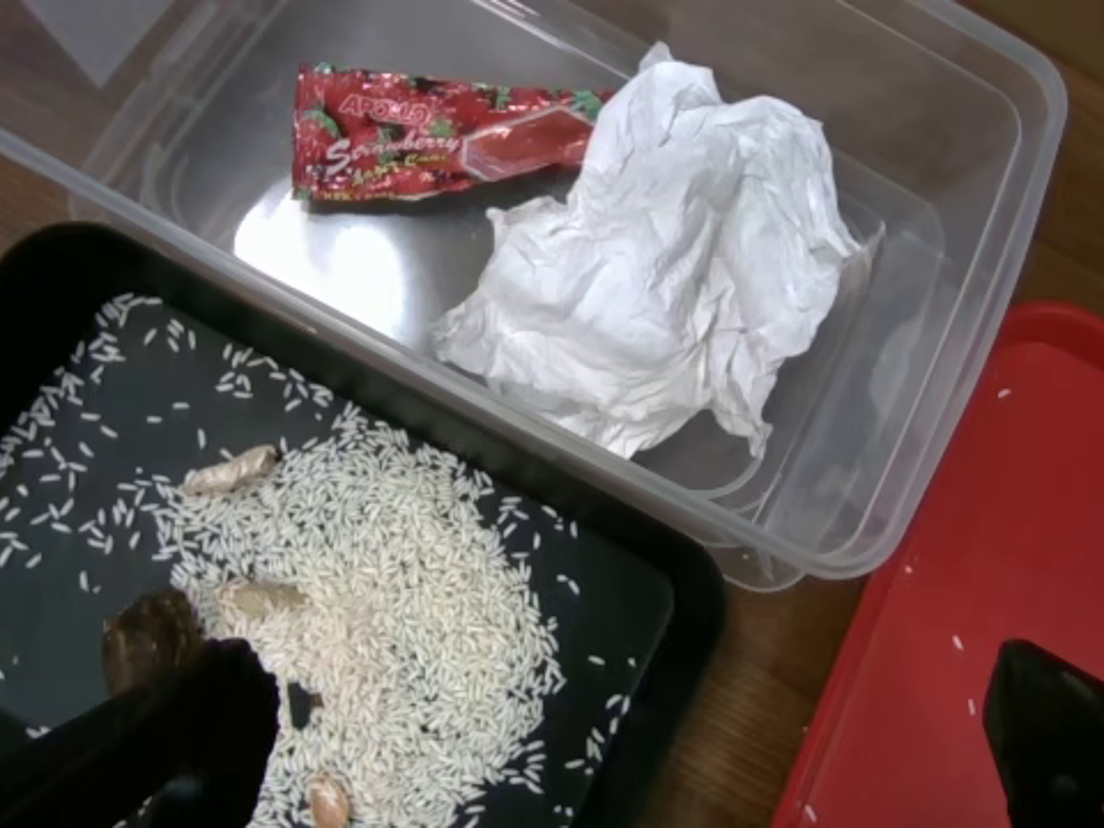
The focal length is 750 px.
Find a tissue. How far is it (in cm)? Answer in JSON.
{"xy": [642, 309], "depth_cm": 26.6}
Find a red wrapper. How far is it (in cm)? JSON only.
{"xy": [403, 136], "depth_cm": 30.1}
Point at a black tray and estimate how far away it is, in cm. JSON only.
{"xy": [642, 619], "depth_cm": 28.6}
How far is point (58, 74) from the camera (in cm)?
25.4
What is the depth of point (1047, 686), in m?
0.082
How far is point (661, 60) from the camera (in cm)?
30.2
